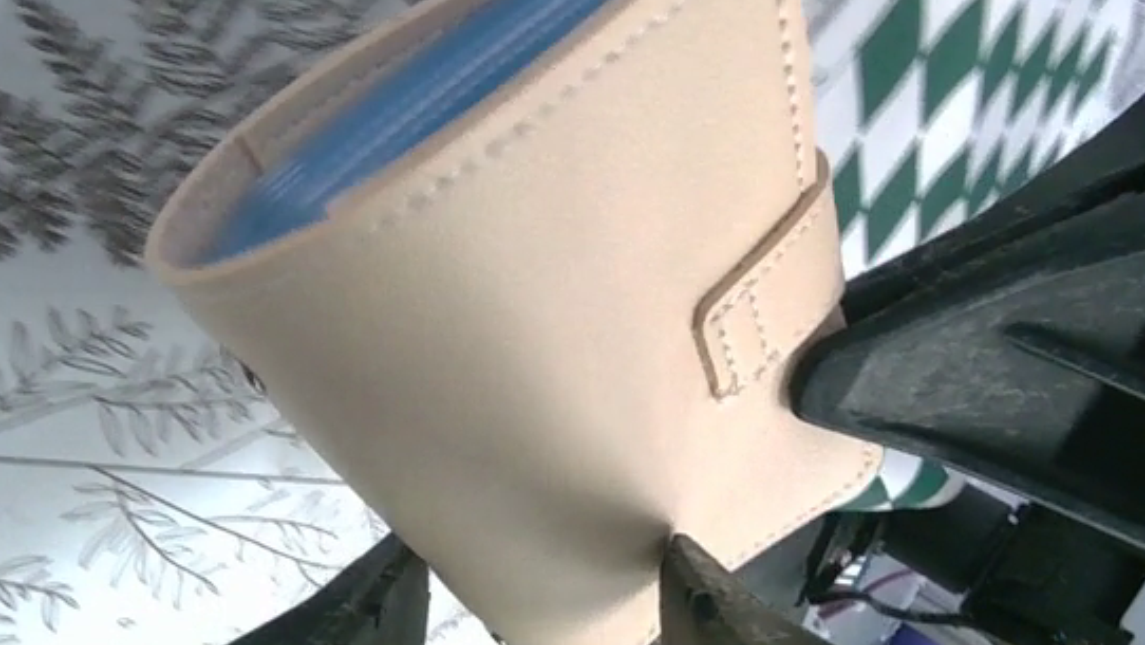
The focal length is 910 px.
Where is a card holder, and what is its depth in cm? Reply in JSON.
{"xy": [518, 295], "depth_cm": 10.6}
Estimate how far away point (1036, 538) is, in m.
0.49
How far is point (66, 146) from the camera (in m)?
0.12
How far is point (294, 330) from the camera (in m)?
0.10
